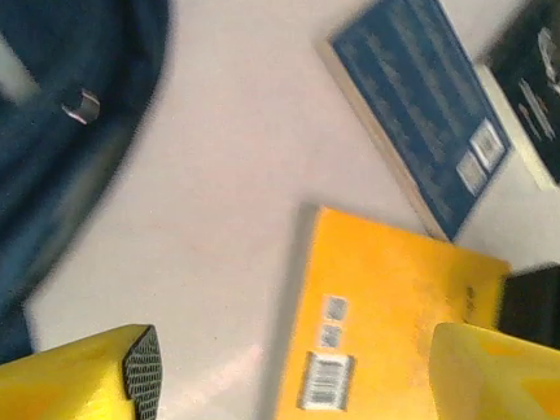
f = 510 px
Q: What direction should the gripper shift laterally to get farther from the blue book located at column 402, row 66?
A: left
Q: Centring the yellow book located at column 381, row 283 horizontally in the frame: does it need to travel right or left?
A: left
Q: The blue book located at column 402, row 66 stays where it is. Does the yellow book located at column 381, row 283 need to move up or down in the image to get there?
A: up
